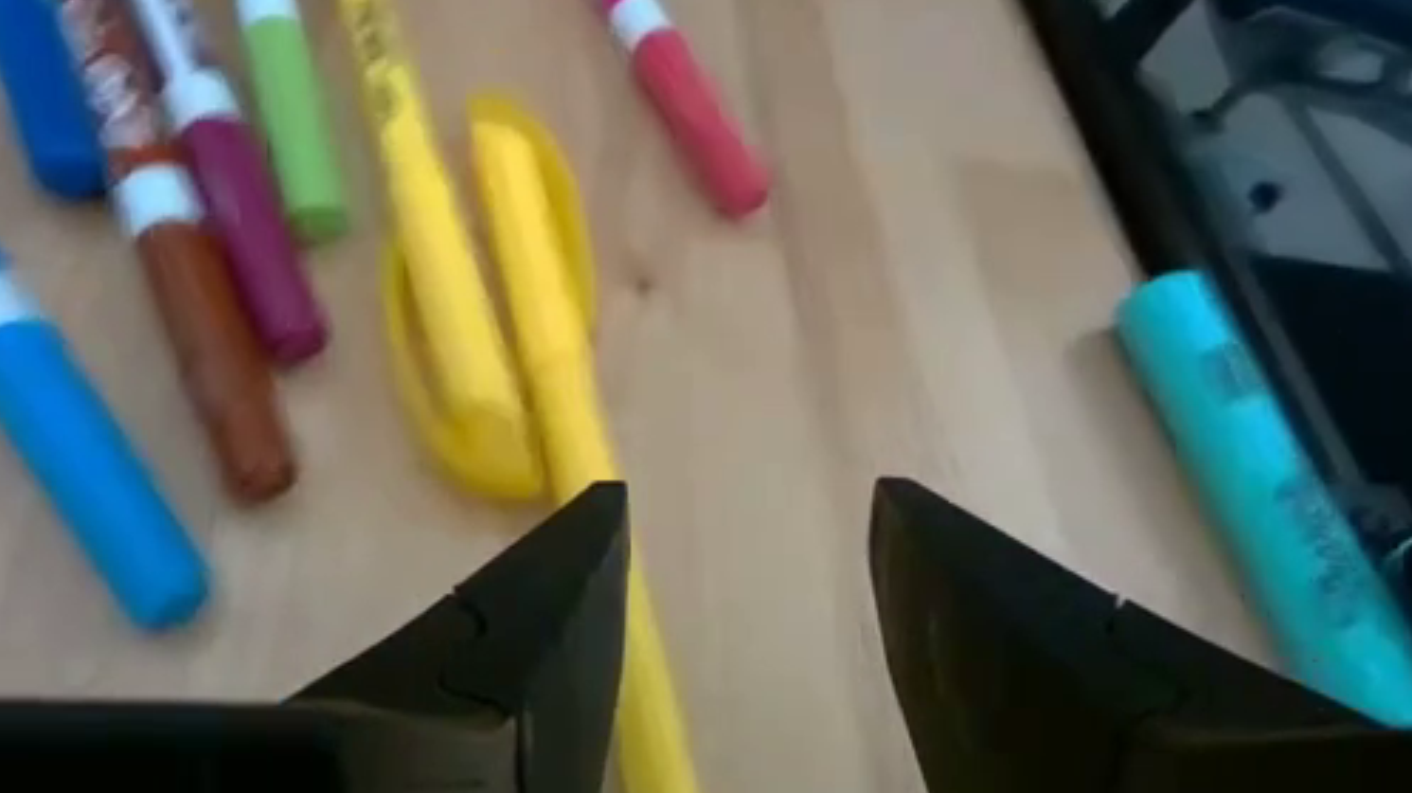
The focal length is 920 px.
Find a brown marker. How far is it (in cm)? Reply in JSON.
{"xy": [217, 345], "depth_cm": 13.4}
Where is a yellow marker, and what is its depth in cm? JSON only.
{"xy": [464, 402], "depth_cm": 14.0}
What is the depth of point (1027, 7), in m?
0.278
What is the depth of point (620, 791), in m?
0.125
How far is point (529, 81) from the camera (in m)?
0.200
